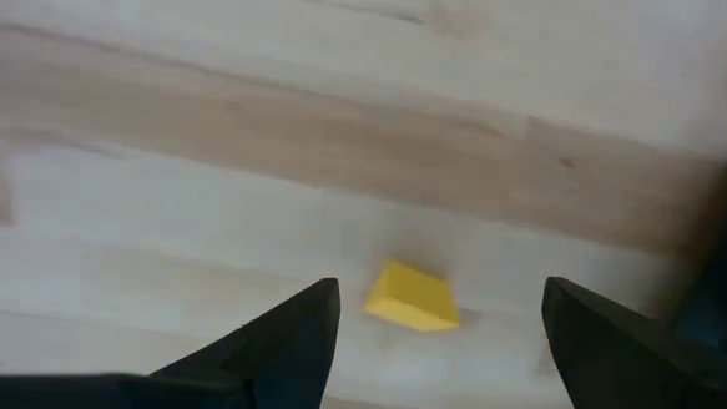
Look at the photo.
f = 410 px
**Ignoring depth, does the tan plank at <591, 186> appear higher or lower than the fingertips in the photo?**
The tan plank at <591, 186> is higher in the photo.

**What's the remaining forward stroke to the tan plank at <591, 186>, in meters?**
Roughly 0.071 m.

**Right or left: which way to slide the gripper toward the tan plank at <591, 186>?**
Hmm, right.

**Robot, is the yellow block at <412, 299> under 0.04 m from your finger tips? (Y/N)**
N

